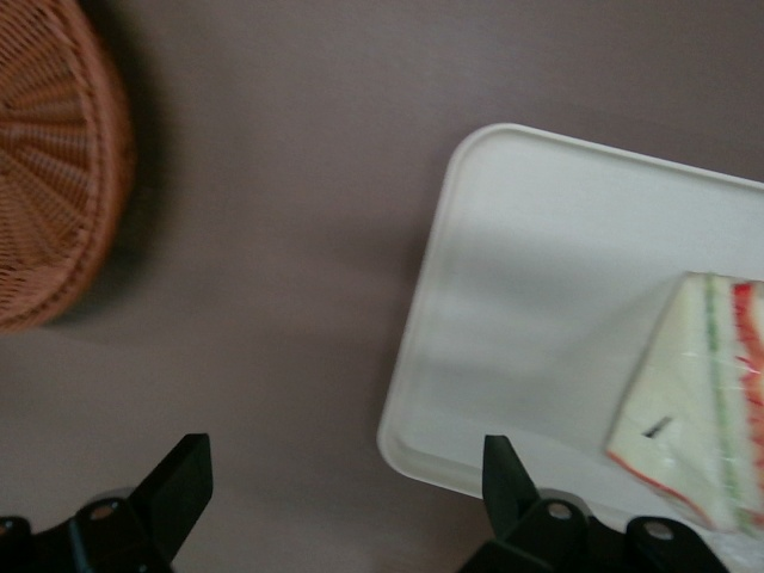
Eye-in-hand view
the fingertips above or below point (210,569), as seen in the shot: Above.
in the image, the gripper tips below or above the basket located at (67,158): Below.
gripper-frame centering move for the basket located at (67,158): 21 centimetres to the left; 12 centimetres up.
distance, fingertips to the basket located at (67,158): 31 centimetres.
